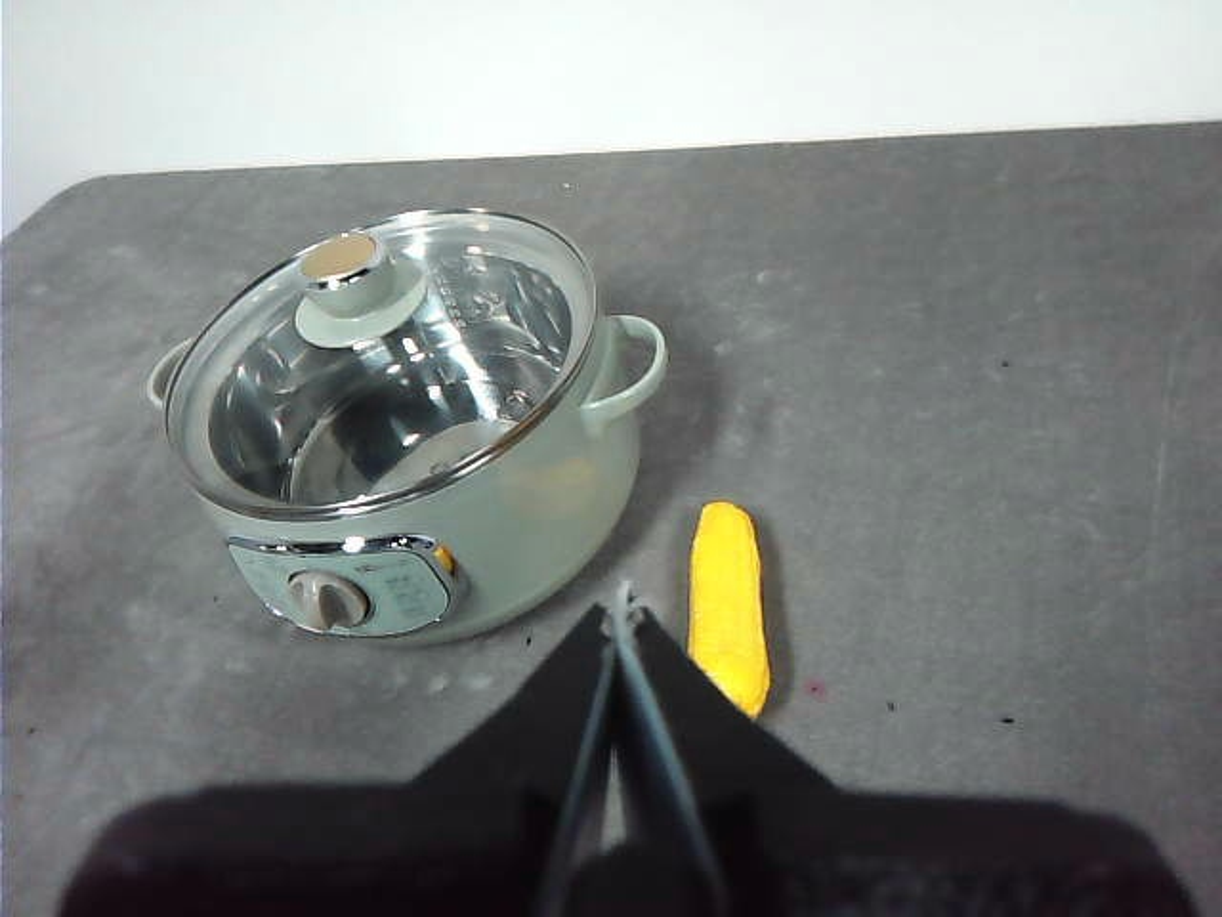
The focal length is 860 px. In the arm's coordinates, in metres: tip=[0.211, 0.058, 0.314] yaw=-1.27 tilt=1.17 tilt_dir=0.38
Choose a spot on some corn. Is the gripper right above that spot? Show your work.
Corn: at (728, 602)
Where the gripper would land: below the image
Error right in the image ≈ 0.010 m
Error up in the image ≈ 0.190 m
Image right, in the arm's axes = (cos(yaw), sin(yaw)) = (cos(-1.27), sin(-1.27)) = (0.296, -0.955)
Image up, in the arm's axes = (-sin(yaw), cos(yaw)) = (0.955, 0.296)
Move = error right × image right + error up × image up = 0.010 × (0.296, -0.955) + 0.190 × (0.955, 0.296) = (0.184, 0.047) m
Goal = tip + move = (0.211, 0.058) + (0.184, 0.047) = (0.395, 0.105) m
Length of the move = √(0.184² + 0.047²) = 0.190 m
Lined up (within 0.02 m)? 0.190 ≥ 0.02, so no
